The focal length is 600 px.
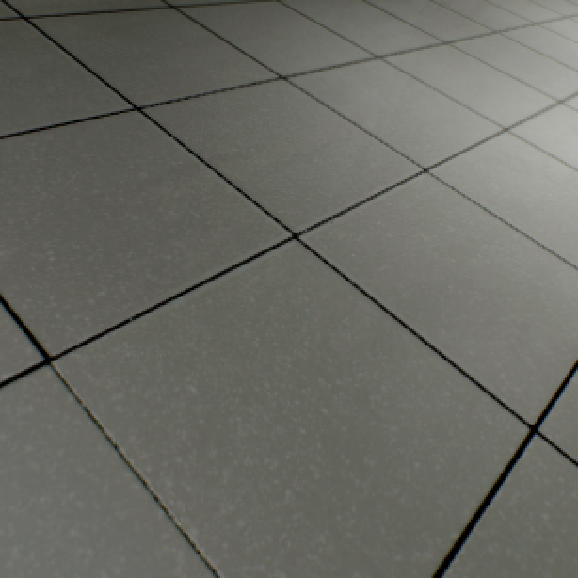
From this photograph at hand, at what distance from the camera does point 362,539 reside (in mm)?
766

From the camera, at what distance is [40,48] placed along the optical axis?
1.39m

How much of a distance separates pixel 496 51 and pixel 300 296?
1.89m

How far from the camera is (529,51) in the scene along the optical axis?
2.52 meters

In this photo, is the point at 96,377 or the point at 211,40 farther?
the point at 211,40

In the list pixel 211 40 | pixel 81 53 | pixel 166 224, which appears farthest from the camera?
pixel 211 40

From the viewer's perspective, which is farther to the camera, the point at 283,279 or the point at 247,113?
the point at 247,113

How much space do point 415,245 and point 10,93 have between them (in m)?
0.91

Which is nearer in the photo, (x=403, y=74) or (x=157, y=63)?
(x=157, y=63)

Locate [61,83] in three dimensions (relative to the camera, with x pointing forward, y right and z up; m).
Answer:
(1.30, -0.52, 0.47)

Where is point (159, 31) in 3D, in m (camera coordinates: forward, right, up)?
(1.65, -0.38, 0.75)

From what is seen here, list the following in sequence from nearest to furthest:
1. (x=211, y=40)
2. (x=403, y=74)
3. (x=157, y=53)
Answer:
(x=157, y=53) → (x=211, y=40) → (x=403, y=74)

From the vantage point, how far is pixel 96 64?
4.61 ft

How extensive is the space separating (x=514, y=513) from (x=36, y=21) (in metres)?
1.52

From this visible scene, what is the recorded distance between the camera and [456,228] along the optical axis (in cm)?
131

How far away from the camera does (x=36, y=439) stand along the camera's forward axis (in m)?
0.73

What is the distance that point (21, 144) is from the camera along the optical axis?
1.11m

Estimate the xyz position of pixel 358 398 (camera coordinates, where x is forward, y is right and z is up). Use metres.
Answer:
(0.91, 0.10, -0.15)

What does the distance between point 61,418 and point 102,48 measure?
1.08m

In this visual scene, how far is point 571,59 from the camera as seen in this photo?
2.61 metres

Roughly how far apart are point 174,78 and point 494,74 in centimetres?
130

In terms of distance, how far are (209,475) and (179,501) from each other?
0.16 feet

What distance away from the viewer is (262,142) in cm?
135
